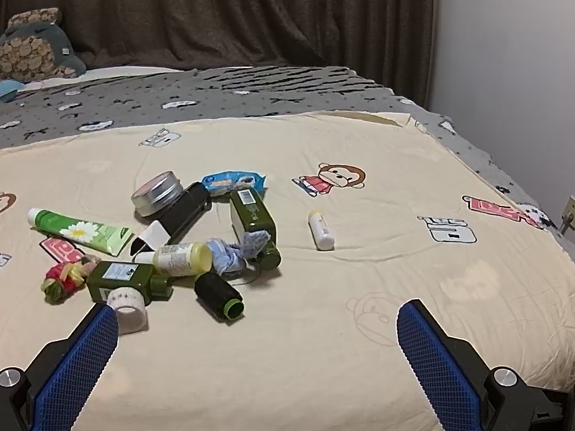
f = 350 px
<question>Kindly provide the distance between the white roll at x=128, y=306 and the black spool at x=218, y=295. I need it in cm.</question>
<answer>7.7 centimeters</answer>
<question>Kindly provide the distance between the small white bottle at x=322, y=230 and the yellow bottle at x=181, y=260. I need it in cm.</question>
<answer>15.5 centimeters</answer>
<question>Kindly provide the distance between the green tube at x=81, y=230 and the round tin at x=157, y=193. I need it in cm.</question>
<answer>10.8 centimeters</answer>
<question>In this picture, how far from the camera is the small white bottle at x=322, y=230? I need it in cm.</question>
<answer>37.2 centimeters</answer>
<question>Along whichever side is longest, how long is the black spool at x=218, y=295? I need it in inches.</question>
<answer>2.0 inches</answer>
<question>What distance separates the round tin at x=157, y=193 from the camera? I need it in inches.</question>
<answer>15.9 inches</answer>
